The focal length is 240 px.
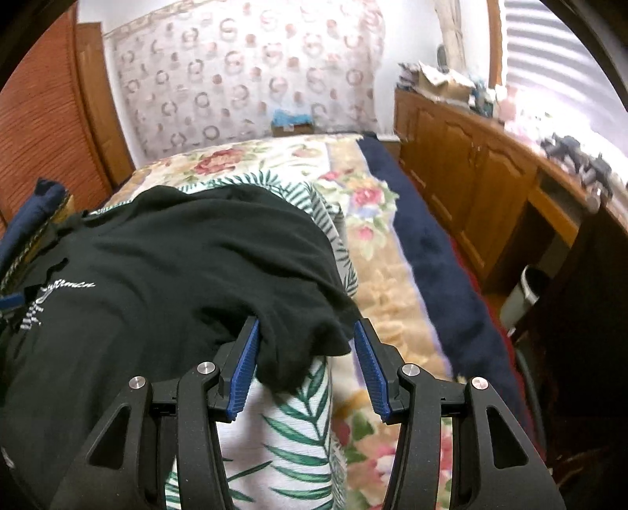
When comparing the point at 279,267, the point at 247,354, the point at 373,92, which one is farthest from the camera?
the point at 373,92

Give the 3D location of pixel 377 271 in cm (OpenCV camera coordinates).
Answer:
(15.3, 2.2, 50.9)

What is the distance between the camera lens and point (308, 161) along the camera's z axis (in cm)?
97.1

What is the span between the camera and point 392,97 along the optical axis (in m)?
1.594

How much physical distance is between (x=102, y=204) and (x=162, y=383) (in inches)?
52.99

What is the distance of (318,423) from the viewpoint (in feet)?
0.352

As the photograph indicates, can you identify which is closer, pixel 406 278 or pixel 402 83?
pixel 406 278

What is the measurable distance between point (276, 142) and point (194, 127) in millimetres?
1045

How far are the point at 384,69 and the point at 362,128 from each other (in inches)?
22.95

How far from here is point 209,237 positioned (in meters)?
0.201

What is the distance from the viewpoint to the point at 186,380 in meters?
0.065

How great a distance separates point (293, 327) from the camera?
0.132 meters

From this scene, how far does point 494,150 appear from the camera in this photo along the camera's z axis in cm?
72.3

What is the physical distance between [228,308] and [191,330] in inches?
1.24

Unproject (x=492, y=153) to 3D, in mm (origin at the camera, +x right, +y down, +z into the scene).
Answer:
(804, -467, 743)

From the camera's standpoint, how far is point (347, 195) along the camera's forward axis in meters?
0.744

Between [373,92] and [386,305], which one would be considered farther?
[373,92]

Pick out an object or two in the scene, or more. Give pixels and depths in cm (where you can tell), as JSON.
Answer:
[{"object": "navy blanket", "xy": [440, 255], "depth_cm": 52.9}, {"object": "palm-leaf sheet", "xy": [291, 432], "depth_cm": 10.3}, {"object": "grey bin", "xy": [522, 298]}, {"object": "floral bedspread", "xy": [377, 275], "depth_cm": 50.3}]
